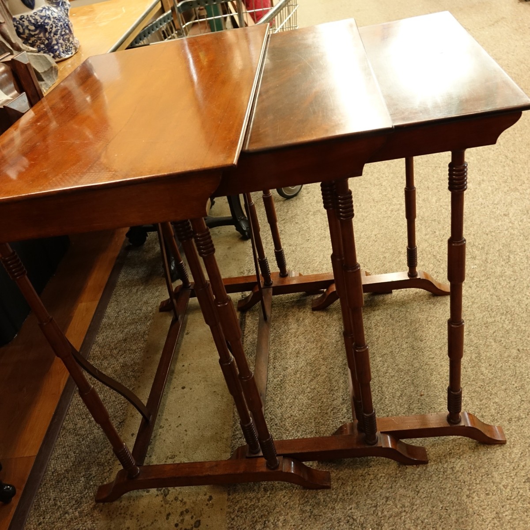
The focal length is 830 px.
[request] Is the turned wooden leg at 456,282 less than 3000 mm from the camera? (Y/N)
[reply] Y
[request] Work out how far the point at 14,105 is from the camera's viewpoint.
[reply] 143.7 cm
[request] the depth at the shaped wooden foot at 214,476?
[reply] 144.2 cm
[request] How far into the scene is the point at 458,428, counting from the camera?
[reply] 144.1 cm
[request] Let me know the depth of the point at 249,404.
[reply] 135.0 cm
